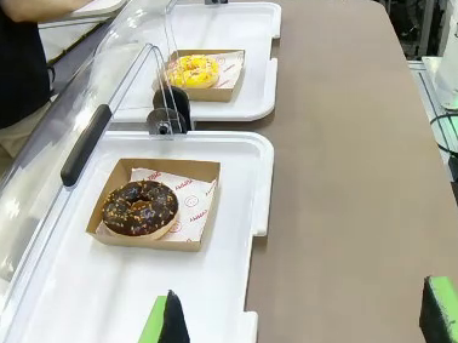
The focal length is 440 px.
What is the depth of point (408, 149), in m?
0.621
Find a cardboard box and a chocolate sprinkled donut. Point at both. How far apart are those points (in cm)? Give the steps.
Cardboard box: pixel (193, 169), depth ≈ 56.3 cm
Chocolate sprinkled donut: pixel (141, 209), depth ≈ 50.4 cm
Offset in the image plane ≈ 7.1 cm
Depth offset = 56.3 − 50.4 = 5.9 cm
Distance = √(offset in the image plane² + depth offset²) = √(7.1² + 5.9²) = 9.2 cm
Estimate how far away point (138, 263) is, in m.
0.476
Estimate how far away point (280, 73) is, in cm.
78.0
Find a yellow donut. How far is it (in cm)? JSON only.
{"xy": [195, 72], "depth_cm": 72.9}
